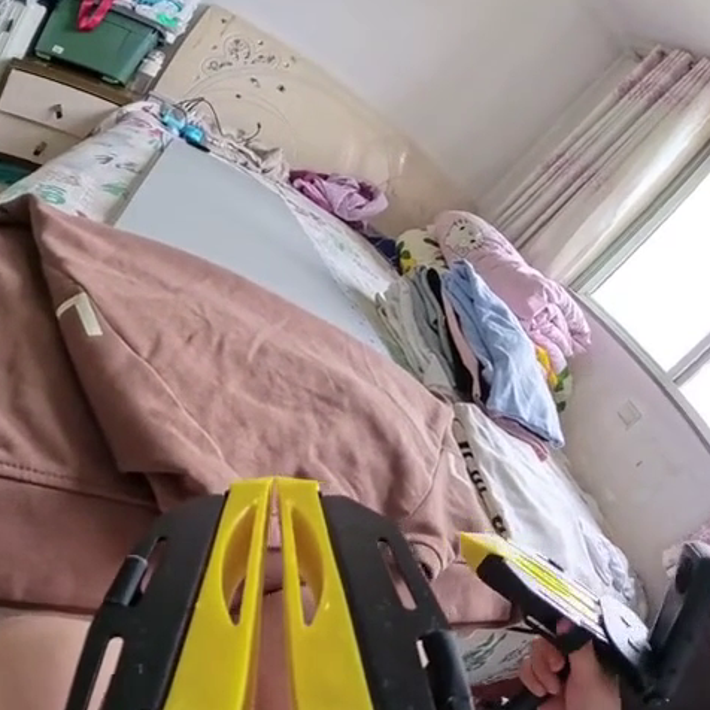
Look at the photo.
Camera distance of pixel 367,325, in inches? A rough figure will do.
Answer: about 37 in
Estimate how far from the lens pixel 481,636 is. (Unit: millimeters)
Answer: about 480 mm
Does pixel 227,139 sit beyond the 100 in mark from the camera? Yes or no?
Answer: no
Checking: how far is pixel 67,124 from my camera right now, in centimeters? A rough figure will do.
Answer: about 143 cm
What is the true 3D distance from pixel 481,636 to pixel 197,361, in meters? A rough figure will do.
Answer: about 0.51 m
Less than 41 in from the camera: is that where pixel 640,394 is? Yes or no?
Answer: no
